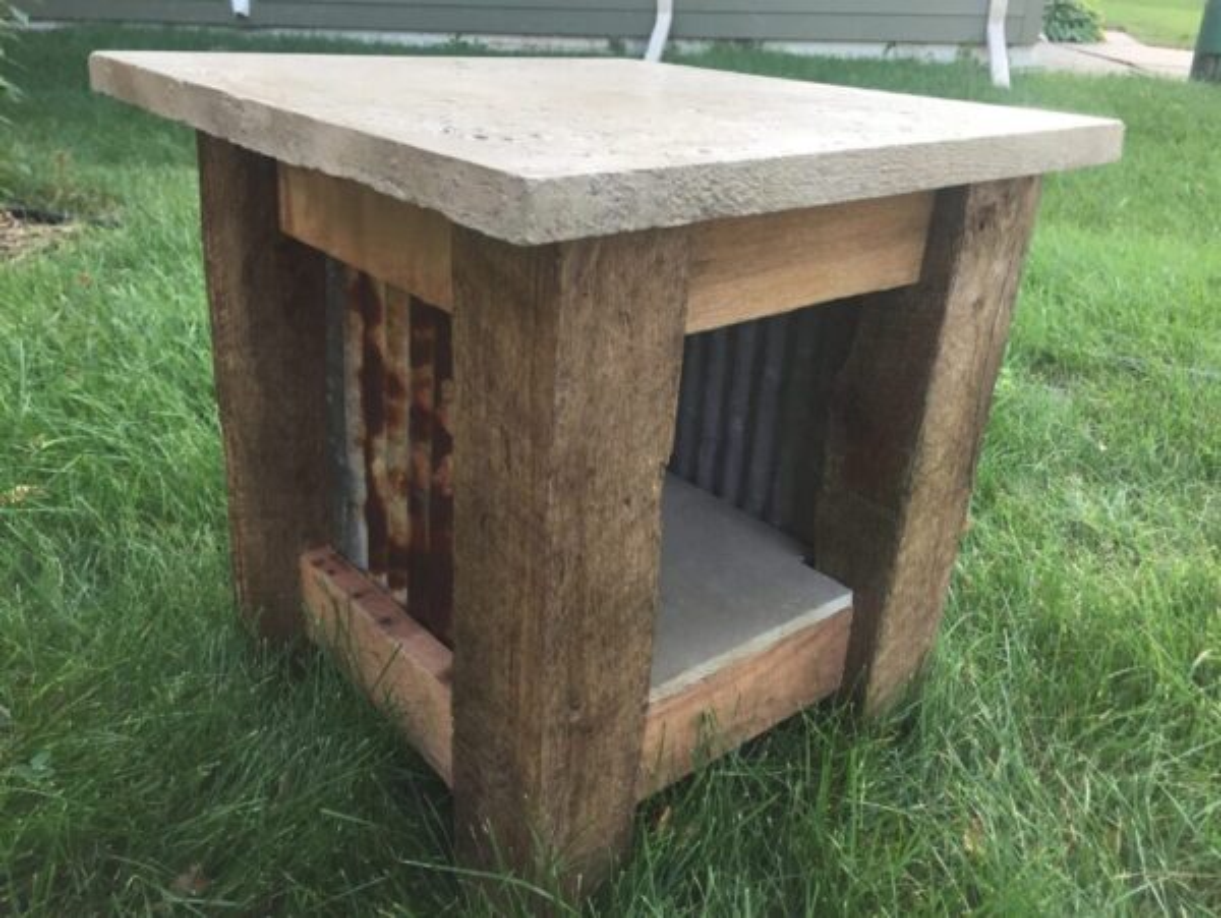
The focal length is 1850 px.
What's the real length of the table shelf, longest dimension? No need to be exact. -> Around 0.5 meters
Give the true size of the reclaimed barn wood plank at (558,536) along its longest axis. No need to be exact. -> Around 0.5 meters
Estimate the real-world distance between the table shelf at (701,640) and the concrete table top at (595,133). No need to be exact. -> Around 0.5 meters
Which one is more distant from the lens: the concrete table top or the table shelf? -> The table shelf
